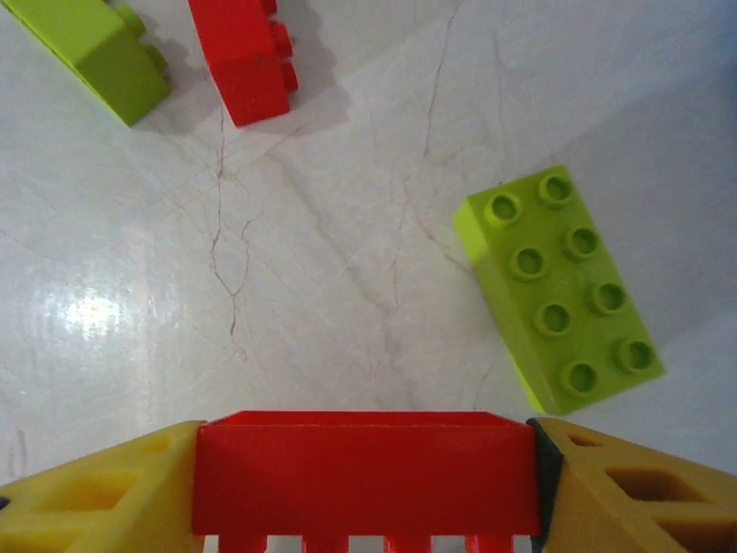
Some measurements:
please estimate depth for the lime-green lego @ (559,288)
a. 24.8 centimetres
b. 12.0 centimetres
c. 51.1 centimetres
b
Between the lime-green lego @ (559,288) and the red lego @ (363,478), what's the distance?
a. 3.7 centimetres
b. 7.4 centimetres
b
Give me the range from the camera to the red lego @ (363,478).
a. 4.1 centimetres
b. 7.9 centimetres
b
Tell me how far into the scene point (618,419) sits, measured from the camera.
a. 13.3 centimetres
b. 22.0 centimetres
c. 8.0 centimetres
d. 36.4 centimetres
a
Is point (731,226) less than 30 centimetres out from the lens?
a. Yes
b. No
a
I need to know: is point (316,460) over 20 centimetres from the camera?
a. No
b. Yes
a
